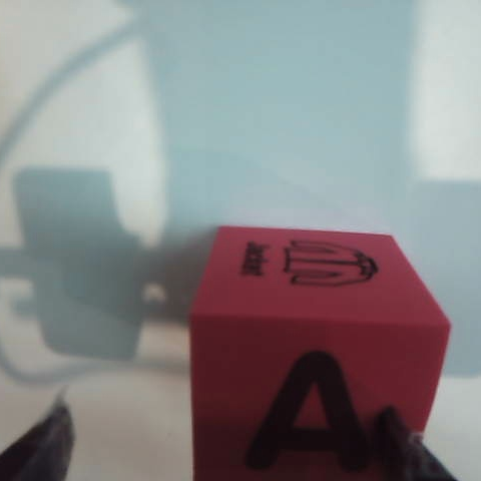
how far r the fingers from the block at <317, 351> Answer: 24 mm.
